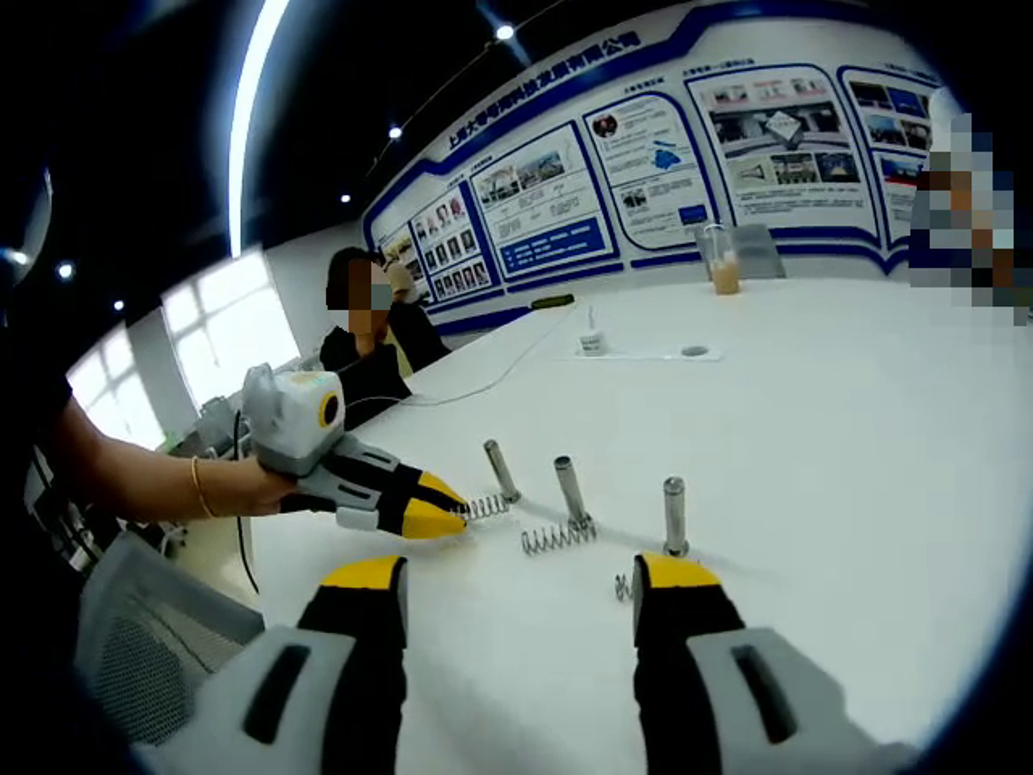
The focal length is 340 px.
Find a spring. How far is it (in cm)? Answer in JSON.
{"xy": [546, 540], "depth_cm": 22.8}
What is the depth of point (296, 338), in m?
3.799
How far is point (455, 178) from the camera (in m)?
2.697
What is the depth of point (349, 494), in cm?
21.9
